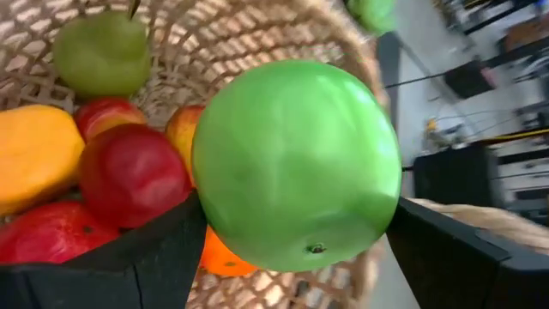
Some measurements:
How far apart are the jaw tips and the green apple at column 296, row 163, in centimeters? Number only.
3.5
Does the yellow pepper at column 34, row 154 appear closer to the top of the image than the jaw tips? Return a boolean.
True
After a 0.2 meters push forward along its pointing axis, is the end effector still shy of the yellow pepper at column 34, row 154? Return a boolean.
False
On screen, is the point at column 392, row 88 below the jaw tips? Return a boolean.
False
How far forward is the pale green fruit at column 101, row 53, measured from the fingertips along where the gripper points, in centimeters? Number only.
15.8
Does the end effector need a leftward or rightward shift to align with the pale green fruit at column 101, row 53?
left
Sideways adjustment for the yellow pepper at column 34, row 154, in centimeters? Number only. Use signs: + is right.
-17.7
